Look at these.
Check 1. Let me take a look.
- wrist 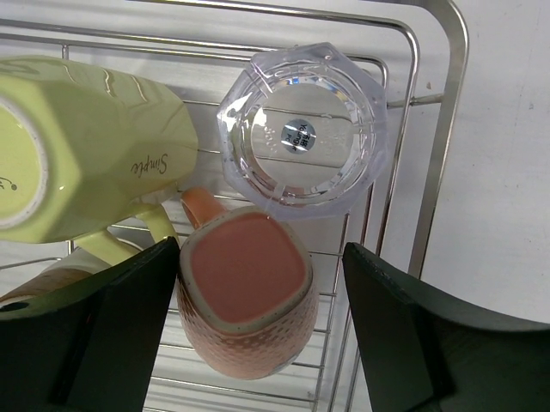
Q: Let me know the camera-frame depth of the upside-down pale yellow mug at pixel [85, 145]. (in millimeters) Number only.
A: 116
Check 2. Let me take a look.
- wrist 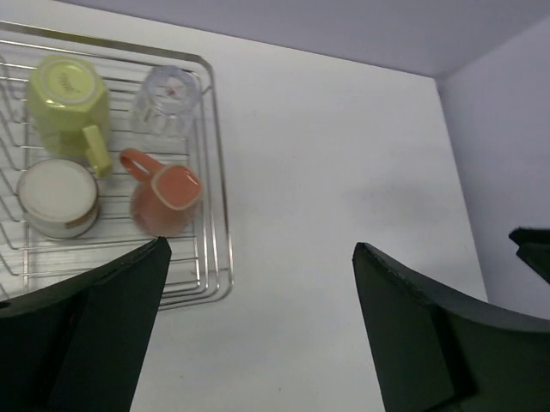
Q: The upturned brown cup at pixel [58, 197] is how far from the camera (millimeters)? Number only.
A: 321
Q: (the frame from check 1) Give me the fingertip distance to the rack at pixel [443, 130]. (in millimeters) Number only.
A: 88
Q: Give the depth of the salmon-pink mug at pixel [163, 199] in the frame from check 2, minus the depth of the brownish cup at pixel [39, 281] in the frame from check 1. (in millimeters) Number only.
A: 179
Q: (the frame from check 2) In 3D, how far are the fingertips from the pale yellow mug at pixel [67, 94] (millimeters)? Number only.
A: 288
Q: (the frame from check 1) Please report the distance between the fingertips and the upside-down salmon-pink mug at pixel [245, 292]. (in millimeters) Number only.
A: 24
